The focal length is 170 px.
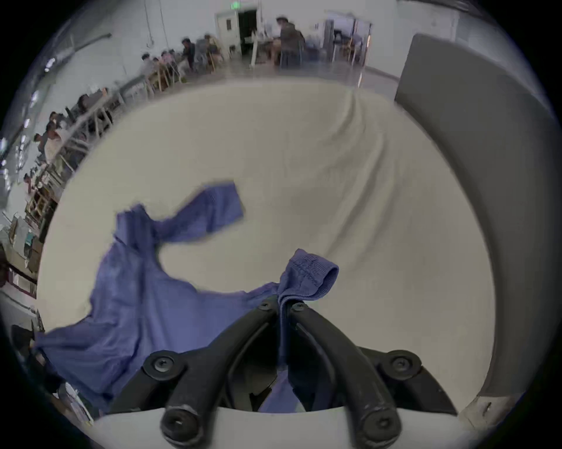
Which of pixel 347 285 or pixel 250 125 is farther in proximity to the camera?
pixel 250 125

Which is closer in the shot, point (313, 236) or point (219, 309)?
point (219, 309)

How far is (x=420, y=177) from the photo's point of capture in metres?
0.341

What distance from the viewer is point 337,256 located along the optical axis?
0.252 meters

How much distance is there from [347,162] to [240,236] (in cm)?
28.5

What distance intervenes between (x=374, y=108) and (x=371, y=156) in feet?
1.377

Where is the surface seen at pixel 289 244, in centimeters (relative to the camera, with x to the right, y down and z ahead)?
(1.4, 3.1, 26.2)

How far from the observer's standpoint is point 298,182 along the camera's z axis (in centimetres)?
31.8

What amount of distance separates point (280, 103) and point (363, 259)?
56.4 cm

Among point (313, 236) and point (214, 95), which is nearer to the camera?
point (313, 236)

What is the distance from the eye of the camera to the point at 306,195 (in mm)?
304

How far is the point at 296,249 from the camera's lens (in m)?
0.258

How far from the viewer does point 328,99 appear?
1.747 feet

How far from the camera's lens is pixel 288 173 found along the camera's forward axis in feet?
1.078

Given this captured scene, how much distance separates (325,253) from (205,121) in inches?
21.43

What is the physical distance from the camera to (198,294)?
21.9 cm

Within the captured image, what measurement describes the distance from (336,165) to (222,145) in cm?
28.5

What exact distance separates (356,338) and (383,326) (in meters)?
0.050

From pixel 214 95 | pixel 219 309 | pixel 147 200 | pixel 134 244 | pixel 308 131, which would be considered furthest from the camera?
pixel 214 95

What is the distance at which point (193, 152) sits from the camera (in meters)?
0.371

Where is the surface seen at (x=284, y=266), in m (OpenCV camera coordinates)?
(0.005, 0.063, 0.246)

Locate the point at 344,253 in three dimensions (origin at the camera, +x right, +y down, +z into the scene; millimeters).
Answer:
(102, 46, 253)

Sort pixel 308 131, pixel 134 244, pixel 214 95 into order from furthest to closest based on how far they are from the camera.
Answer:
pixel 214 95, pixel 308 131, pixel 134 244
